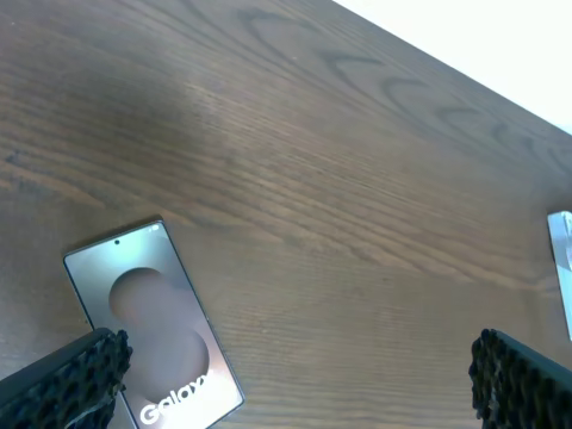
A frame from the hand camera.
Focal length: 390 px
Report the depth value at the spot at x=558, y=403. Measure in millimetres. approx. 68 millimetres
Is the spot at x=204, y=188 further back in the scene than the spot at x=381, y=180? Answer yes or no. no
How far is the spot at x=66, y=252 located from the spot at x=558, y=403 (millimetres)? approx. 305 millimetres
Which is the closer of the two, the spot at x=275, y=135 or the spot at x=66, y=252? the spot at x=66, y=252
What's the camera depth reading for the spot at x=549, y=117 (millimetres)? approx. 721 millimetres
